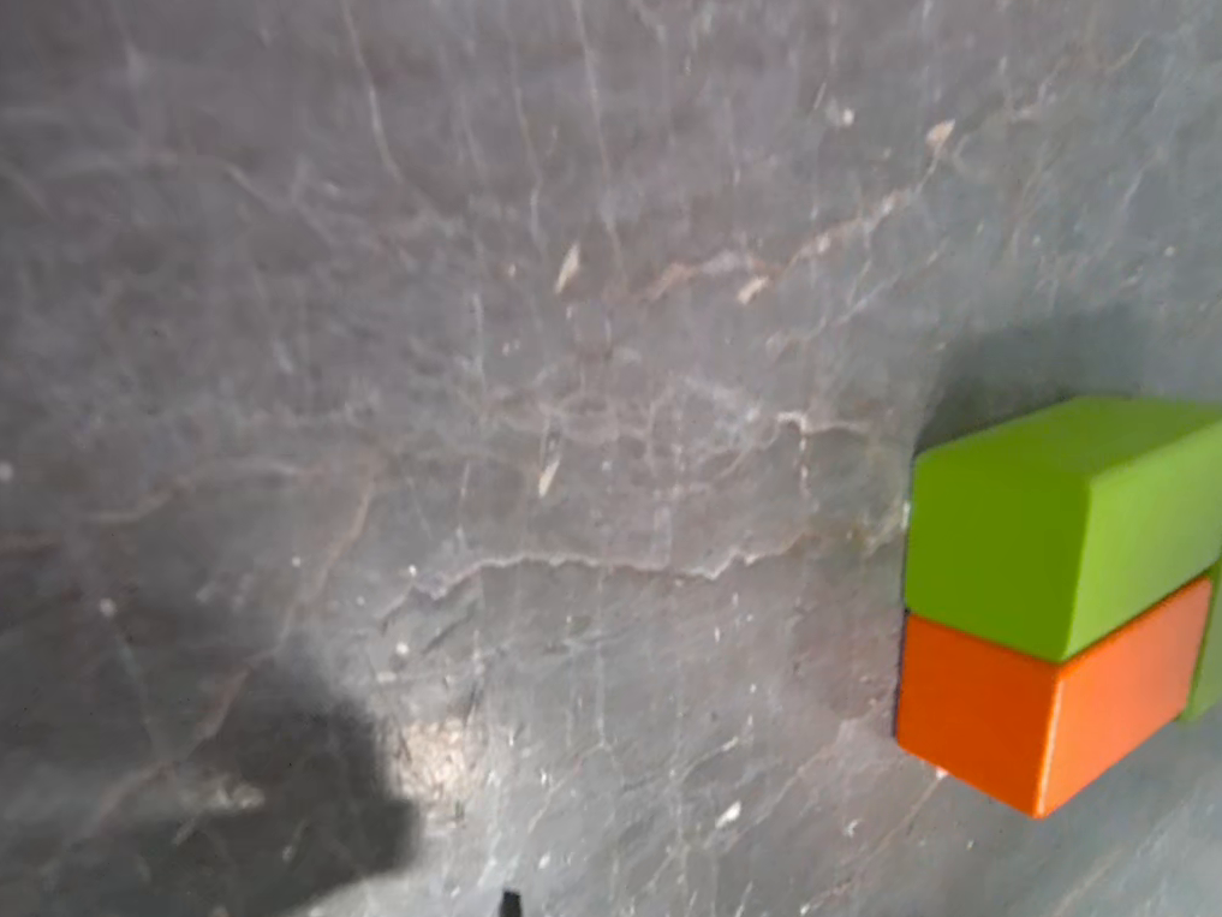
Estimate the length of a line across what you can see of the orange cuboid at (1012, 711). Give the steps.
Physical size ≈ 6.3 cm
Edges: (896, 726), (1190, 689)
Apparent size = √((1190 − 896)² + (726 − 689)²) = 296 px
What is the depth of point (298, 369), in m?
0.086
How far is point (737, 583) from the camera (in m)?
0.132
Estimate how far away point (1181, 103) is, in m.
0.173
